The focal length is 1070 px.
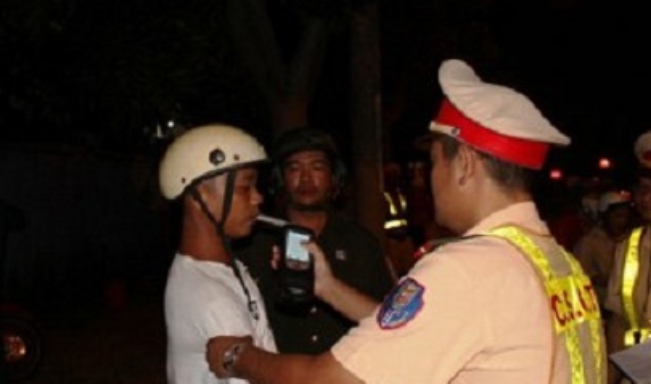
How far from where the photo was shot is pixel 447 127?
2.85m

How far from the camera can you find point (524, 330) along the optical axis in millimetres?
2659

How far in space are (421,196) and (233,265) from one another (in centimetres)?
1224

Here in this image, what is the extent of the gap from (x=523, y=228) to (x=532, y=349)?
13.0 inches

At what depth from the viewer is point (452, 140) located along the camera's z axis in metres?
2.86

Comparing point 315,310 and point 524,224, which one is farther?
point 315,310

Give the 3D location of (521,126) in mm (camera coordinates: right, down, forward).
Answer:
(504, -169, 2756)

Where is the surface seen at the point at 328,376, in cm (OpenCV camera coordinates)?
(1, 46, 267)

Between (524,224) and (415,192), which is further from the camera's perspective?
(415,192)

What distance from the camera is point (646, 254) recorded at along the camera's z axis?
5128 mm

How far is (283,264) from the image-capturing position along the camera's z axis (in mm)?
3720

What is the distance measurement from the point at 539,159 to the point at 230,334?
1074 millimetres

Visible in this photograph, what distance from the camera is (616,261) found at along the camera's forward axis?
535 centimetres

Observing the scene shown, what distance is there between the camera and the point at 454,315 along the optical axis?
2.59 meters

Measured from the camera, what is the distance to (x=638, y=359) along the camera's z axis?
15.4 feet

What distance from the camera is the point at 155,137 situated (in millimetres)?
23392

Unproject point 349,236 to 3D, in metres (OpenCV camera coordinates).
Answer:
(0.11, 0.21, 4.90)

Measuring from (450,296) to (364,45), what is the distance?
7.80 metres

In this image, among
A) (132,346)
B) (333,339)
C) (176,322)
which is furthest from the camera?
(132,346)

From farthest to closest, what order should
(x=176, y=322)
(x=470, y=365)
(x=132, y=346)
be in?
1. (x=132, y=346)
2. (x=176, y=322)
3. (x=470, y=365)

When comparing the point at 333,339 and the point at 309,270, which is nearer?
the point at 309,270

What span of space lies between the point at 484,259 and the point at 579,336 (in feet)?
1.30

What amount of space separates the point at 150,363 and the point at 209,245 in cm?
898
